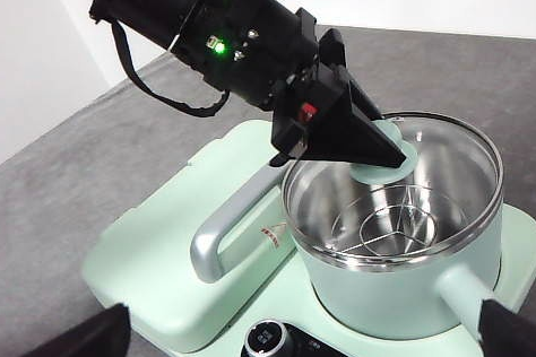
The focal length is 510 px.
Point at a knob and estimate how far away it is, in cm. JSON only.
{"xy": [268, 341], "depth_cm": 37.5}
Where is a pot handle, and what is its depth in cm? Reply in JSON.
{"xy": [465, 293], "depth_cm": 31.4}
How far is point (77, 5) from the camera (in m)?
1.417
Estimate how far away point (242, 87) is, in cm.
31.1
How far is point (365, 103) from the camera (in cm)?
35.6
